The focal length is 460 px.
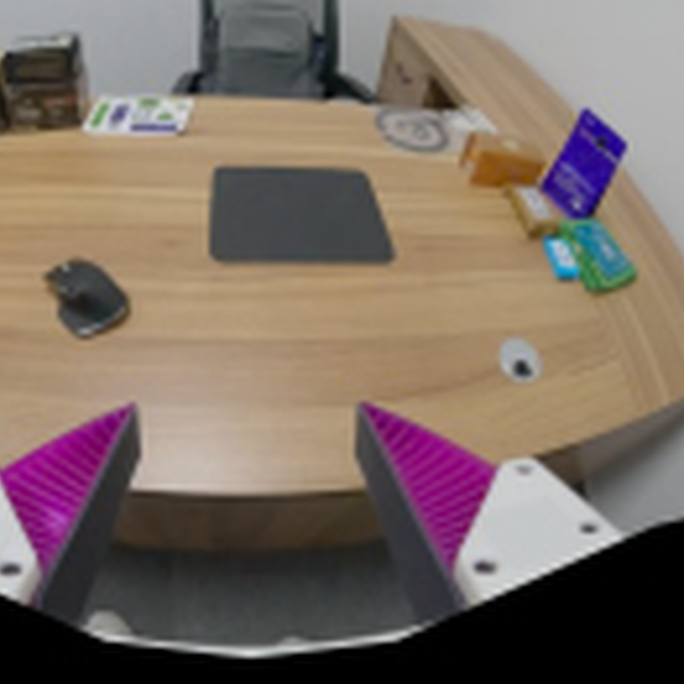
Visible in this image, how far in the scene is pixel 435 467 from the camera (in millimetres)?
129

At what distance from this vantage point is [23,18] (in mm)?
1221

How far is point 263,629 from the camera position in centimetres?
92.8

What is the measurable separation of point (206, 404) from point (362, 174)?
46.9cm

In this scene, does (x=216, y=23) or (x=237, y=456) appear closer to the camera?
(x=237, y=456)

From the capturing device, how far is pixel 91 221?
55.4 centimetres

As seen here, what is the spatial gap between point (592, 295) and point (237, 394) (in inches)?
23.32

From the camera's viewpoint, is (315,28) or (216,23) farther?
(315,28)

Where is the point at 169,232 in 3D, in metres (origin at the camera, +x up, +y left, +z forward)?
(0.145, 0.232, 0.575)

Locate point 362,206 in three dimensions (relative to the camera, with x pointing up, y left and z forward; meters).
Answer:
(0.205, -0.036, 0.681)

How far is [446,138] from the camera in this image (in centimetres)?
85.7

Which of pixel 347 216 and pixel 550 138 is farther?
pixel 550 138

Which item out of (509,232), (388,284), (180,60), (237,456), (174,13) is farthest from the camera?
(180,60)

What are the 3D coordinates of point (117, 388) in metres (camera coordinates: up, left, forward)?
(-0.058, 0.232, 0.443)

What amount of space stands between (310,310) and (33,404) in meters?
0.341

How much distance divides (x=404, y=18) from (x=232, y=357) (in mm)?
1500

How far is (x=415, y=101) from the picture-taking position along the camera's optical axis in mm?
1285

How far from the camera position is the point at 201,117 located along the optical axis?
742 millimetres

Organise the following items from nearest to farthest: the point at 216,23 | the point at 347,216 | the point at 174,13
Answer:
the point at 347,216, the point at 216,23, the point at 174,13

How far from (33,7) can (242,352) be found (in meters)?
1.934

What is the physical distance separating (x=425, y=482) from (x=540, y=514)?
0.119 ft

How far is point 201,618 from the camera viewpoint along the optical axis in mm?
907

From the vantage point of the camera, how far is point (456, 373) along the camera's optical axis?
552 millimetres
